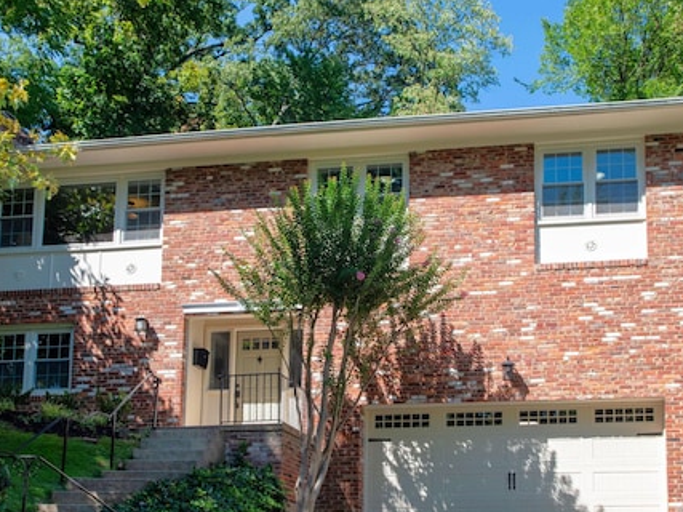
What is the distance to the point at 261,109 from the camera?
103 feet

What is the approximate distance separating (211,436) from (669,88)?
1652cm

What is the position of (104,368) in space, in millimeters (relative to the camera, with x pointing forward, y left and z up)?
(18541, 3827, -1823)

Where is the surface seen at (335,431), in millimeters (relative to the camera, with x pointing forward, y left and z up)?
(15686, 87, -2381)

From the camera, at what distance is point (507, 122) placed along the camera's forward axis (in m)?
17.2

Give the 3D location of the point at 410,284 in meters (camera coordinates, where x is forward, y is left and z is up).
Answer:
(15.68, -0.93, -0.38)

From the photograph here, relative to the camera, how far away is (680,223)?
1709cm

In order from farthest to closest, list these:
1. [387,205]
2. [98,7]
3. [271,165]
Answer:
1. [98,7]
2. [271,165]
3. [387,205]

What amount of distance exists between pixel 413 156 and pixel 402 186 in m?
0.51

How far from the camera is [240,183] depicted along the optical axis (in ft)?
61.8

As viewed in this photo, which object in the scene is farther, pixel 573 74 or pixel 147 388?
pixel 573 74

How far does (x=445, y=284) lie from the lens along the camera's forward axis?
53.0 feet

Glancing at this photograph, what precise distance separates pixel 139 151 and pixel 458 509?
296 inches

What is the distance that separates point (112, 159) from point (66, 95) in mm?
10894

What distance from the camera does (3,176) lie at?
37.3 feet

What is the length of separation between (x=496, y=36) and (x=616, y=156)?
62.2 feet

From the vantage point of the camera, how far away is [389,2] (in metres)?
35.2

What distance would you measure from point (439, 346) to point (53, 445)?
5.82 m

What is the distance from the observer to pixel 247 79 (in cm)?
3083

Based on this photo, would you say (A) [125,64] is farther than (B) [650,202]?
Yes

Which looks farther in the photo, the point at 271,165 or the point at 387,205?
the point at 271,165

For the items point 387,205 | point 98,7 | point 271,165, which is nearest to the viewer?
point 387,205

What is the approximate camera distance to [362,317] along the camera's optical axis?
15.7m
